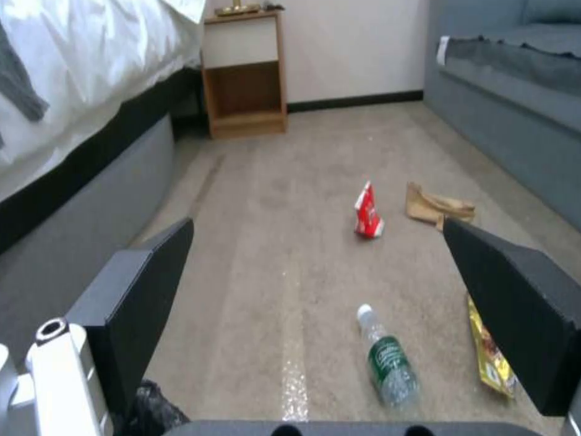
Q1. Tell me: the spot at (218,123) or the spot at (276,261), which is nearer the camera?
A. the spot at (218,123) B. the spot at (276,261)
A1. B

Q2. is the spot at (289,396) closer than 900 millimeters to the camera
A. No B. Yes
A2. B

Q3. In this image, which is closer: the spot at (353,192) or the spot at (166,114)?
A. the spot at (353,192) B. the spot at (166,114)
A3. A

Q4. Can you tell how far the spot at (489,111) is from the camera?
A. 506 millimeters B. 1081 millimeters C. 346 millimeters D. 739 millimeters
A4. B

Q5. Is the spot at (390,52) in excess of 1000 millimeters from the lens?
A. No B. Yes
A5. B

